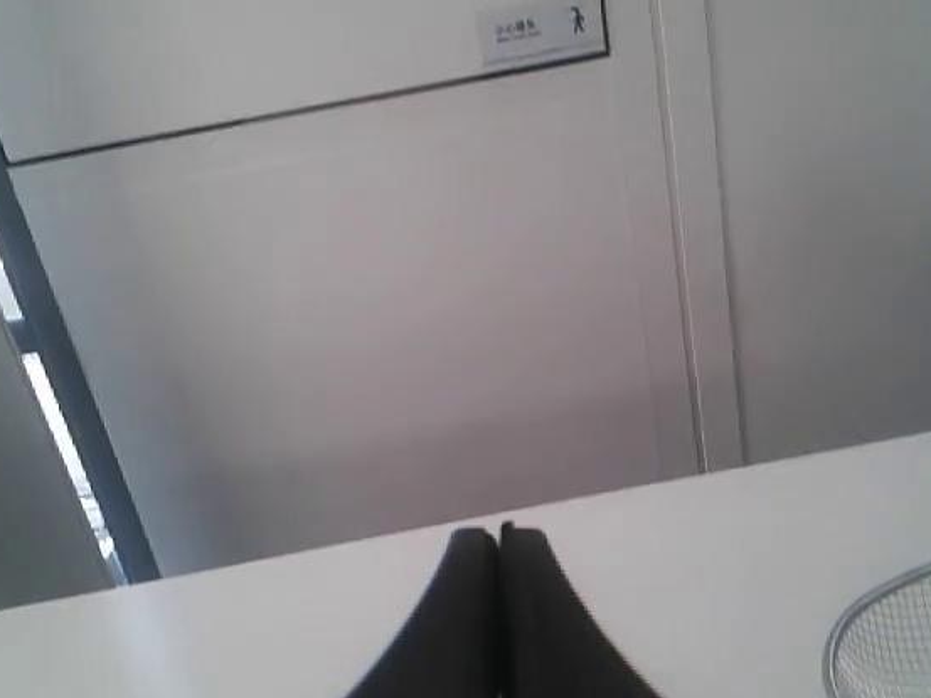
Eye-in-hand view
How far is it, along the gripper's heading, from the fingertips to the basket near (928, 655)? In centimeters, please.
~28.3 centimeters
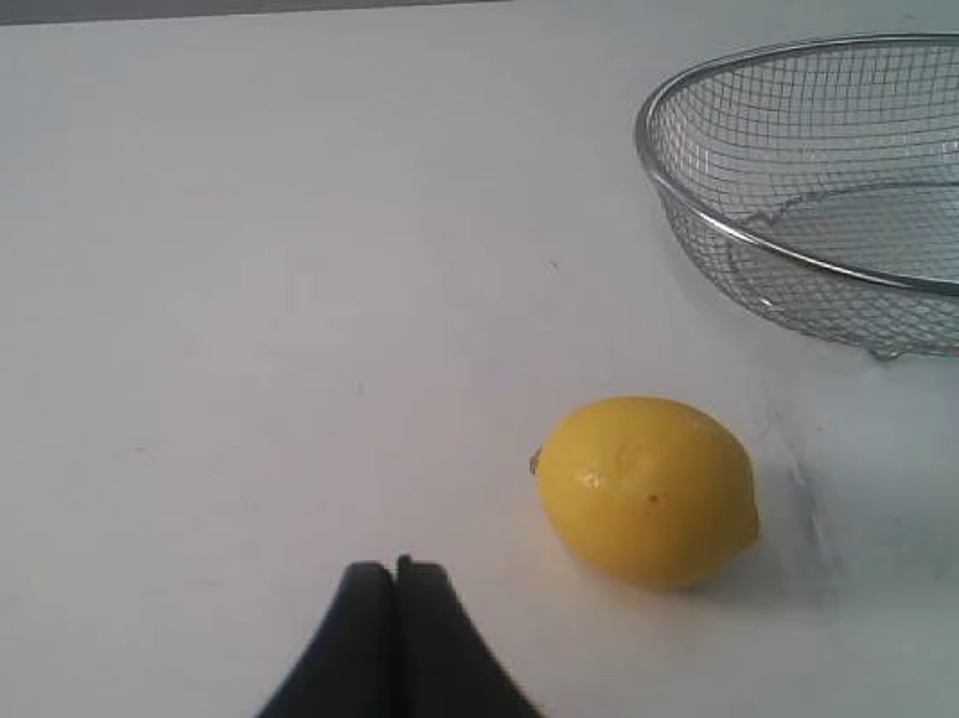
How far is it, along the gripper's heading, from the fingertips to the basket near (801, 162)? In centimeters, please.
~35.1 centimeters
